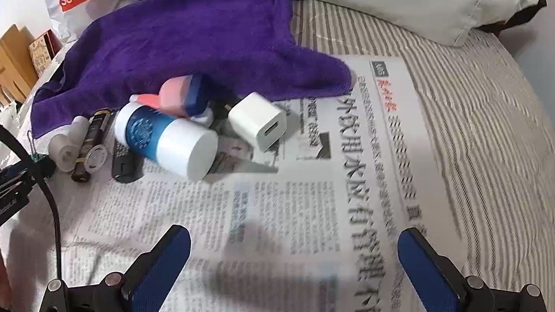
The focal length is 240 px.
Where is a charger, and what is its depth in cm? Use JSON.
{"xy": [257, 120], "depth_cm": 15.2}
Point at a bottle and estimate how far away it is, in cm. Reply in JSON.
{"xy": [163, 136], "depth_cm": 13.5}
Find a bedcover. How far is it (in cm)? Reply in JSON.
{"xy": [468, 95], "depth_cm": 20.1}
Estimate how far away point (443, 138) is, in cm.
17.3
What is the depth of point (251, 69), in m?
0.169
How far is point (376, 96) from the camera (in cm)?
18.6
